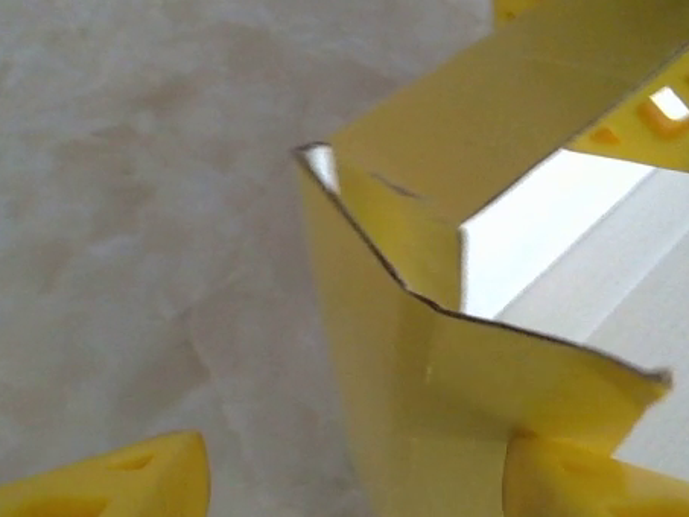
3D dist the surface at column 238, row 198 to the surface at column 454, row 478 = 7 inches.
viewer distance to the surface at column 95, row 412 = 8 inches.
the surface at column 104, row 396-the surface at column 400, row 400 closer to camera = The surface at column 400, row 400.
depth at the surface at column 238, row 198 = 10 inches.
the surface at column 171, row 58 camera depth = 13 inches.
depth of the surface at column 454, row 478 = 4 inches.
